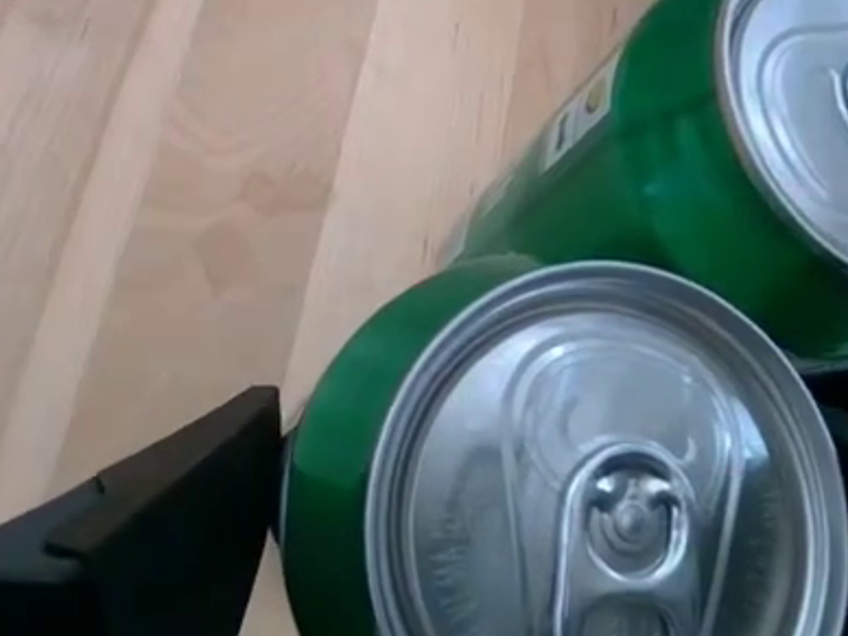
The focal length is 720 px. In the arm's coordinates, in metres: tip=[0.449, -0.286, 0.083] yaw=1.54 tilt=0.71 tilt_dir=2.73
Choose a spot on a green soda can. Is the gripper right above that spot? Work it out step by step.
Green soda can: pixel (564, 519)
Spot straight below the gripper: (512, 432)
Offset right in the picture ≈ -0.009 m (measured in the arm's xy plane; from this camera angle, the point appears right of the landing spot)
Offset up in the picture ≈ -0.012 m
Picture right, in the arm's axes = (cos(yaw), sin(yaw)) = (cos(1.54), sin(1.54)) = (0.031, 1.000)
Picture up, in the arm's axes = (-sin(yaw), cos(yaw)) = (-1.000, 0.031)
Move = offset right · picture right + offset up · picture up = -0.009 · (0.031, 1.000) + (-0.012) · (-1.000, 0.031) = (0.012, -0.009) m
New position = tip + move = (0.449, -0.286) + (0.012, -0.009) = (0.461, -0.295) m
Distance to move = √(0.012² + (-0.009)²) = 0.015 m
Lined up (within 0.02 m)? 0.015 < 0.02, so yes
